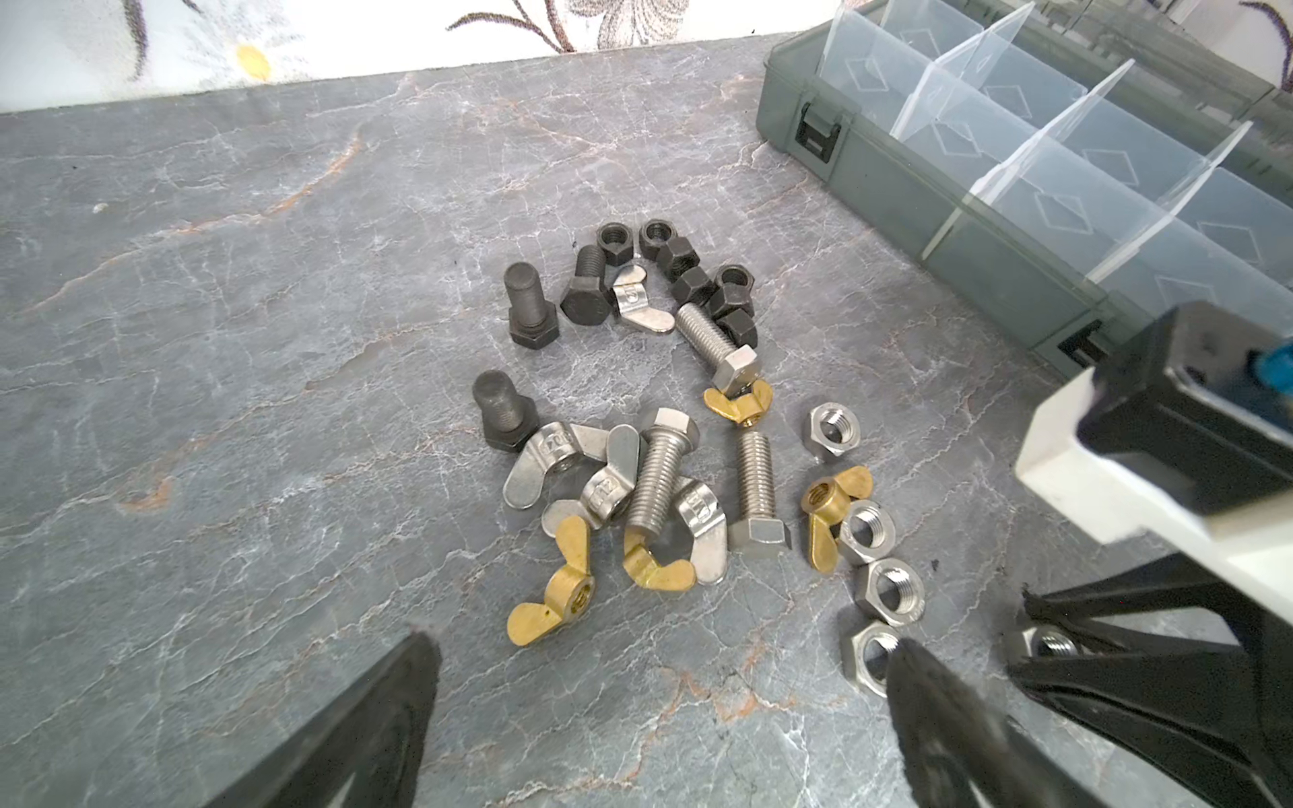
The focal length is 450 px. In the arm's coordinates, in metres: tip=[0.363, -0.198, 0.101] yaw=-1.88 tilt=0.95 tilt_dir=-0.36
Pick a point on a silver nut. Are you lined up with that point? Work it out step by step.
Silver nut: pixel (871, 652)
Spot straight below the gripper: (640, 657)
Offset right in the picture ≈ 0.096 m
Offset up in the picture ≈ 0.000 m
Picture right, in the arm's axes = (cos(yaw), sin(yaw)) = (cos(-1.88), sin(-1.88)) = (-0.304, -0.953)
Picture up, in the arm's axes = (-sin(yaw), cos(yaw)) = (0.953, -0.304)
Move = offset right * picture right + offset up * picture up = 0.096 * (-0.304, -0.953) + 0.000 * (0.953, -0.304) = (-0.029, -0.091) m
Goal = tip + move = (0.363, -0.198) + (-0.029, -0.091) = (0.334, -0.289) m
Length of the move = sqrt((-0.029)^2 + (-0.091)^2) = 0.096 m
Lined up (within 0.02 m)? 0.096 >= 0.02, so no
